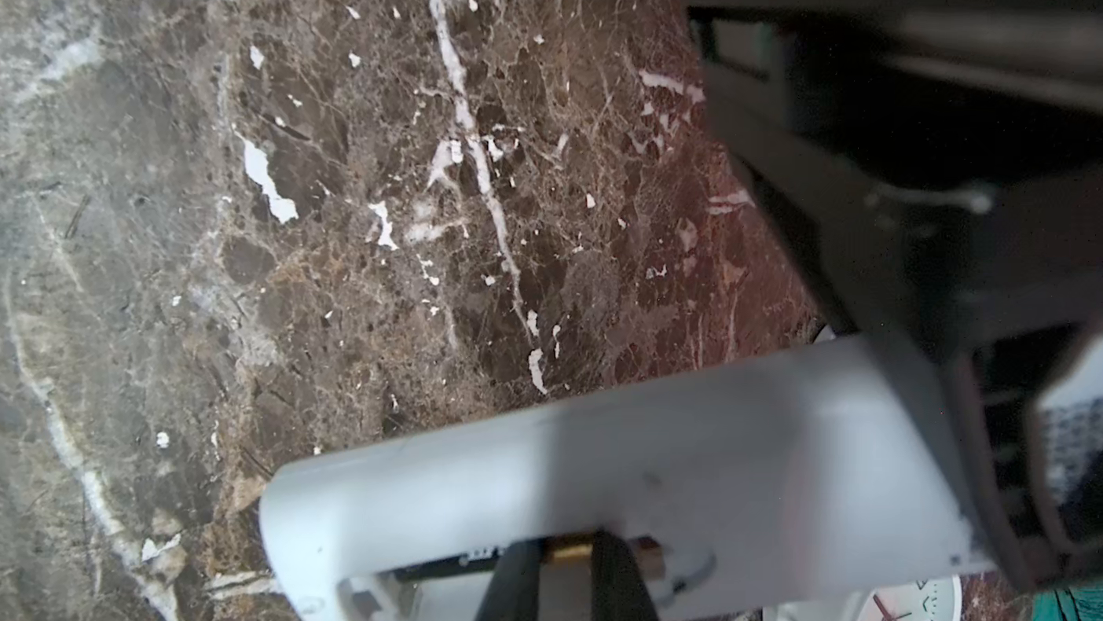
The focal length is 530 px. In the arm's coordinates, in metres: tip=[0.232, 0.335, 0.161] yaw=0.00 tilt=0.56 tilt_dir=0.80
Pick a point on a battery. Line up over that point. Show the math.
Battery: at (467, 564)
Going straight down, the gripper lands at: (556, 570)
Offset right in the image: about -0.015 m
Offset up in the image: about 0.001 m
Image right, in the arm's axes = (cos(yaw), sin(yaw)) = (cos(0.00), sin(0.00)) = (1.000, 0.000)
Image up, in the arm's axes = (-sin(yaw), cos(yaw)) = (0.000, 1.000)
Move = offset right * image right + offset up * image up = -0.015 * (1.000, 0.000) + 0.001 * (0.000, 1.000) = (-0.015, 0.001) m
Target = tip + move = (0.232, 0.335) + (-0.015, 0.001) = (0.217, 0.336) m
Length of the move = sqrt((-0.015)^2 + 0.001^2) = 0.015 m
Already lined up (within 0.02 m)? 0.015 < 0.02, so yes
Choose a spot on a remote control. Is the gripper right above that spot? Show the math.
Remote control: at (712, 457)
Going straight down, the gripper lands at: (556, 570)
Offset right in the image: about 0.017 m
Offset up in the image: about 0.025 m
Image right, in the arm's axes = (cos(yaw), sin(yaw)) = (cos(0.00), sin(0.00)) = (1.000, 0.000)
Image up, in the arm's axes = (-sin(yaw), cos(yaw)) = (0.000, 1.000)
Move = offset right * image right + offset up * image up = 0.017 * (1.000, 0.000) + 0.025 * (0.000, 1.000) = (0.017, 0.025) m
Target = tip + move = (0.232, 0.335) + (0.017, 0.025) = (0.249, 0.360) m
Length of the move = sqrt(0.017^2 + 0.025^2) = 0.030 m
Lined up (within 0.02 m)? 0.030 >= 0.02, so no
